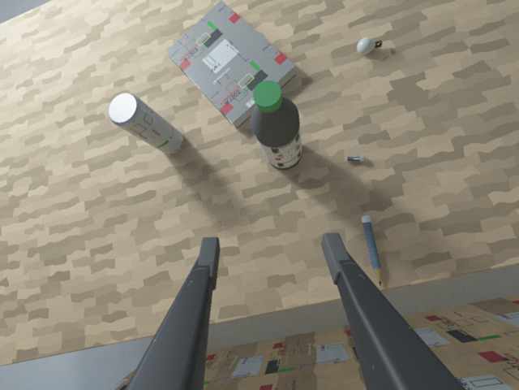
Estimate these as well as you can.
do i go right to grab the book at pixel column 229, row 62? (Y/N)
N
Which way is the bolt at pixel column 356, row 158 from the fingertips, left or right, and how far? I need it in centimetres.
right by 16.6
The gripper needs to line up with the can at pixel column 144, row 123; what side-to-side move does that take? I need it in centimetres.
left by 16.9
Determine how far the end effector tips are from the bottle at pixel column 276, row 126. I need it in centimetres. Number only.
19.0
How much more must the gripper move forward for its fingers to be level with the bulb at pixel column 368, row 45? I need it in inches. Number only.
15.3
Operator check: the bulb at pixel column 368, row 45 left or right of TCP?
right
